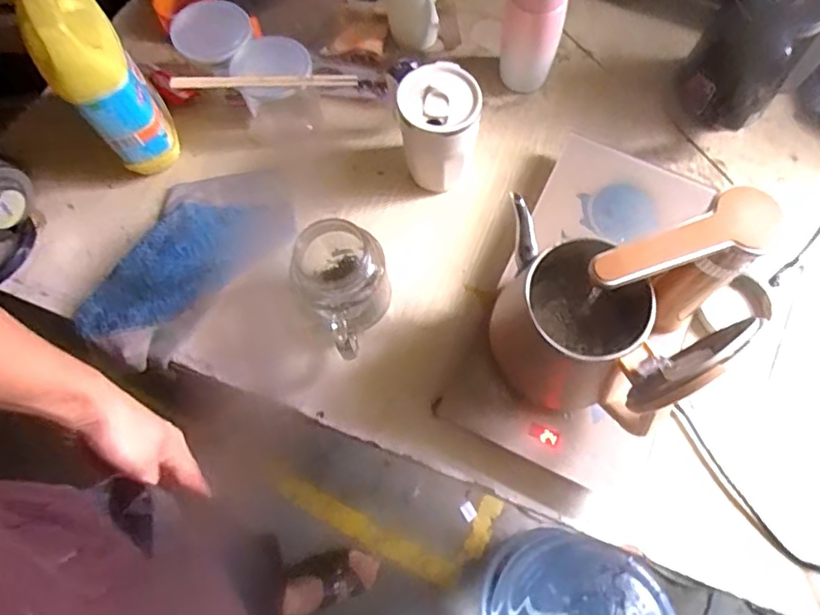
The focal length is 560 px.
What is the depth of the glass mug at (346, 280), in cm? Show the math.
Edge pixels: (343, 219), (344, 360)
Actual size ≈ 14.2 cm
Size in the image = √((344 - 343)² + (360 - 219)²) = 141 px
Distance = focal length · actual size / size in the image = 560 · 14.2 / 141 = 56.4 cm
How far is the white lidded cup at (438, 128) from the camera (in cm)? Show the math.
Edge pixels: (438, 61), (438, 195)
Actual size ≈ 15.3 cm
Size in the image = 195 - 61 = 134 px
Distance = focal length · actual size / size in the image = 560 · 15.3 / 134 = 63.9 cm
